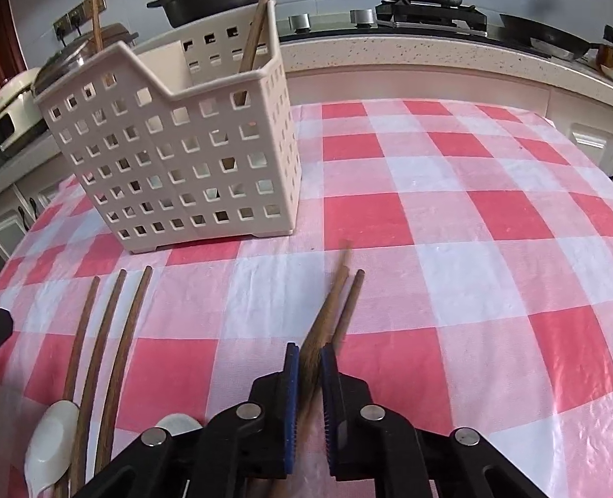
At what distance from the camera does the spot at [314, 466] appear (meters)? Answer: 0.101 m.
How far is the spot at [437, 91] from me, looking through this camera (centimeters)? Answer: 37.3 cm.
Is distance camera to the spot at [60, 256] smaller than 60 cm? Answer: Yes.
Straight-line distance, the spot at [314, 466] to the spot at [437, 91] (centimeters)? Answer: 46.3 cm.
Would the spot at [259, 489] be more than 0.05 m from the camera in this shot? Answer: Yes.
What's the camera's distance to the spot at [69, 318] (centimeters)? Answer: 18.2 cm.
